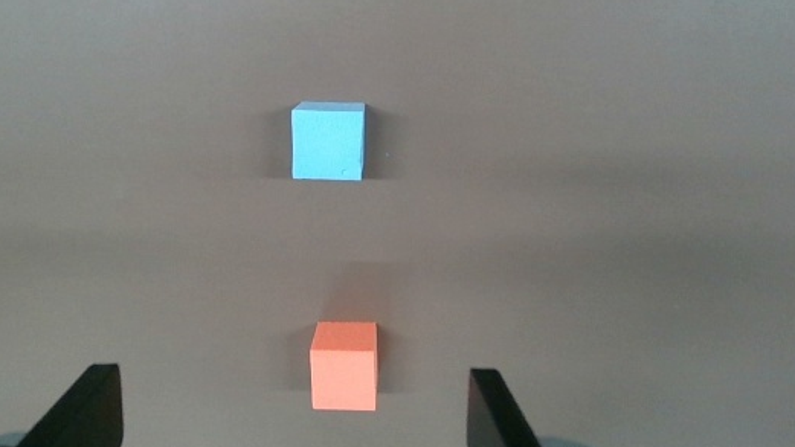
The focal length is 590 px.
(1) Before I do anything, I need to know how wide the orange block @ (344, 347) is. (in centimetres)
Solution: I'd say 6.1 cm.
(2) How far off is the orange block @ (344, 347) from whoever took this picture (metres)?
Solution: 0.559 m.
